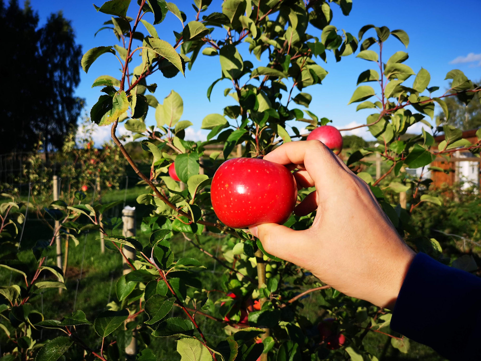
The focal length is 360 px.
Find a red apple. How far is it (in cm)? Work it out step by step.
Location: (253, 192)
Edge pixels: (210, 191), (296, 193)
Apparent span = sqrt((296 - 210)**2 + (193 - 191)**2) = 86 px
Physical span ~ 7.8 cm
Distance from the camera = focal length * physical span / apparent span = 360 * 7.8 / 86 = 32.7 cm
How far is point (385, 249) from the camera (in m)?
0.282
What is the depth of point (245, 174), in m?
0.330
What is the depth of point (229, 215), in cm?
33.7
